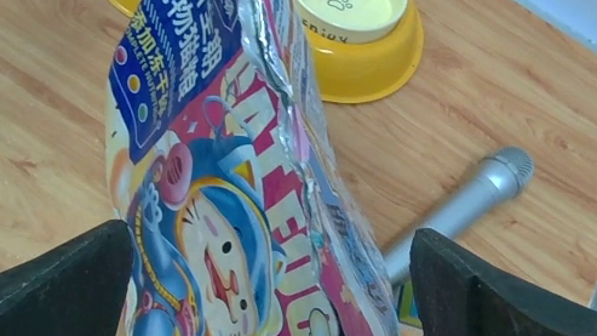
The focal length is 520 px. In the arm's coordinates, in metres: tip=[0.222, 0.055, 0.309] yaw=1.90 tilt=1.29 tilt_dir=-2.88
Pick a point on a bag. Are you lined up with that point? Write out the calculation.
Bag: pixel (253, 227)
Where the gripper would land if lowered vertically: (229, 295)
Gap right in the picture ≈ 0.006 m
Gap up in the picture ≈ 0.023 m
Picture right, in the arm's axes = (cos(yaw), sin(yaw)) = (cos(1.90), sin(1.90)) = (-0.323, 0.946)
Picture up, in the arm's axes = (-sin(yaw), cos(yaw)) = (-0.946, -0.323)
Move = gap right × picture right + gap up × picture up = 0.006 × (-0.323, 0.946) + 0.023 × (-0.946, -0.323) = (-0.024, -0.002) m
Goal = tip + move = (0.222, 0.055) + (-0.024, -0.002) = (0.198, 0.053) m
Length of the move = √((-0.024)² + (-0.002)²) = 0.024 m
Lined up (within 0.02 m)? 0.024 ≥ 0.02, so no
